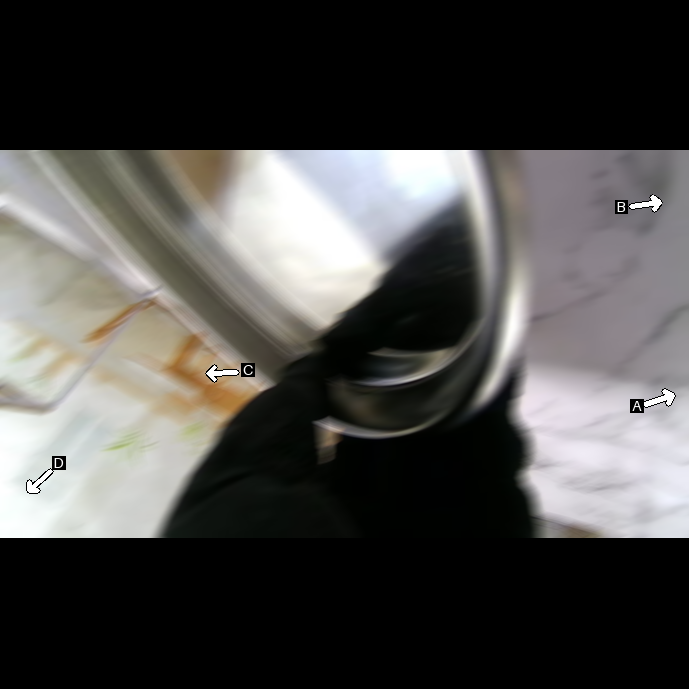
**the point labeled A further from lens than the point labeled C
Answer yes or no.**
No

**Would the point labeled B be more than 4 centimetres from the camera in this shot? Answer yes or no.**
Yes

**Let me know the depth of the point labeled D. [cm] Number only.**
49.3

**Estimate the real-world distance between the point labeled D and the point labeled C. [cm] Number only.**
34.6

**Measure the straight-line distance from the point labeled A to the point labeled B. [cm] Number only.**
8.7

